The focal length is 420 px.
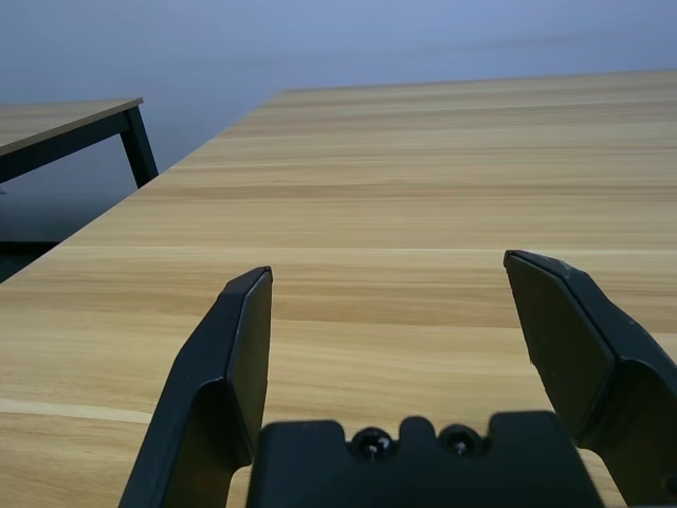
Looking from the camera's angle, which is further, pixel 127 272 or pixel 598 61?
pixel 598 61

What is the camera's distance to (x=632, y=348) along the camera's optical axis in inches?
2.92

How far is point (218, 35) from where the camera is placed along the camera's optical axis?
31.50 inches

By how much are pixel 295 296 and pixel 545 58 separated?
2.240 ft

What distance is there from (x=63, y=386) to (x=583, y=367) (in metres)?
0.21

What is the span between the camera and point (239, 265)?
0.27 m

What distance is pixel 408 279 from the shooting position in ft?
0.79

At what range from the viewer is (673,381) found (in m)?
0.07

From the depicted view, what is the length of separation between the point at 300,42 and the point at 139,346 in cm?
71.7

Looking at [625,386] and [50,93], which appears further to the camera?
[50,93]

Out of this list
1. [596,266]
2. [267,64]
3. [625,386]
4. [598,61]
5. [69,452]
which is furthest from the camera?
[267,64]

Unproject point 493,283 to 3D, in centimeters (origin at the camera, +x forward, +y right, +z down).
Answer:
(23.1, 8.6, 1.5)

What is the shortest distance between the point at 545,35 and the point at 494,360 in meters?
0.69

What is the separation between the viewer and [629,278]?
0.726 ft

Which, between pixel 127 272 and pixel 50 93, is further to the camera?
pixel 50 93

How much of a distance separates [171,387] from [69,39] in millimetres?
1082

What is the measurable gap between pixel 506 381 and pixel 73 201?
4.123ft

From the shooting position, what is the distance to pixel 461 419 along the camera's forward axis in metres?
0.16

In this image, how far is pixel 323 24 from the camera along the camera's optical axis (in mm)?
748

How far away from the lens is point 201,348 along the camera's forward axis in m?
0.08

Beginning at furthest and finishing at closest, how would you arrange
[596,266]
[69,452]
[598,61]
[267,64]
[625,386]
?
[267,64], [598,61], [596,266], [69,452], [625,386]

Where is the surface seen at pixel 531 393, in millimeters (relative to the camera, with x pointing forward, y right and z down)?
(167, 78, 55)

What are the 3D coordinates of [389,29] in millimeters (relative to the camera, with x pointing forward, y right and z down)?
(726, 90, -400)
